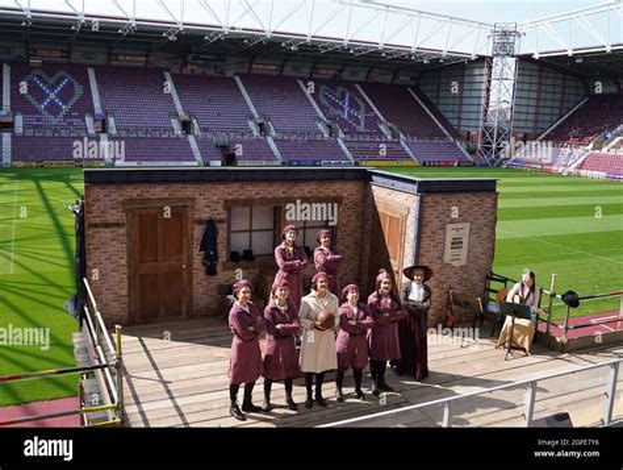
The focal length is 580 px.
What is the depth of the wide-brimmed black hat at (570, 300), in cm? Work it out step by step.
Endpoints: (561, 299), (580, 299)
True span ≈ 33.1 cm
Span in pixels = 580 - 561 = 19 px
Distance = focal length * true span / span in pixels = 580 * 33.1 / 19 = 1010.4 cm
